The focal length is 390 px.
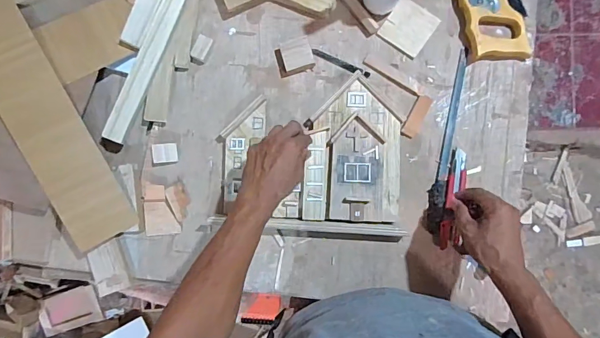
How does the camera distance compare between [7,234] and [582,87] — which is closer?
[7,234]

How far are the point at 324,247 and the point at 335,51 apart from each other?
33.6cm

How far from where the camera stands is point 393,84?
669 mm

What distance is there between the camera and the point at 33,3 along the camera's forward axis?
2.071 ft

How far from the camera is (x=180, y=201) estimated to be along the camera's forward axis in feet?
2.22

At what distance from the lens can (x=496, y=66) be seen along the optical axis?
2.177 feet

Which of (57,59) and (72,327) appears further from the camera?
(72,327)

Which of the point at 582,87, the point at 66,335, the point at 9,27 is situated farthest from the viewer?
the point at 66,335

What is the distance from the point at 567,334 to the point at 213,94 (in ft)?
1.96

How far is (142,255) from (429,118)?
548 millimetres

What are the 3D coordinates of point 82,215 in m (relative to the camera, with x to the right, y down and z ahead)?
(-0.356, 0.077, 0.643)

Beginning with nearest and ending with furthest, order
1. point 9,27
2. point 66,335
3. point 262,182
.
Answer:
point 262,182
point 9,27
point 66,335

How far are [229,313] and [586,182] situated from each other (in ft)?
4.51

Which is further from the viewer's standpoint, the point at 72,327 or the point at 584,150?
the point at 72,327

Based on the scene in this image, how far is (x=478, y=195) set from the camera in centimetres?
53.3

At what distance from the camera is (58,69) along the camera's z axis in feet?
2.07

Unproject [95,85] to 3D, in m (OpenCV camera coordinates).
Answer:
(-0.349, -0.142, 0.670)

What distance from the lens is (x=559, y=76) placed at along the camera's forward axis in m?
1.25

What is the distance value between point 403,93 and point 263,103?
238 millimetres

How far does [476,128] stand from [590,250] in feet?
3.30

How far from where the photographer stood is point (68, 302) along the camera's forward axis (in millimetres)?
1419

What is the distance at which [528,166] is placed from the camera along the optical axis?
131.8 cm

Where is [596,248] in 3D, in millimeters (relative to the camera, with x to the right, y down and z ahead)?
(995, 266, 1317)
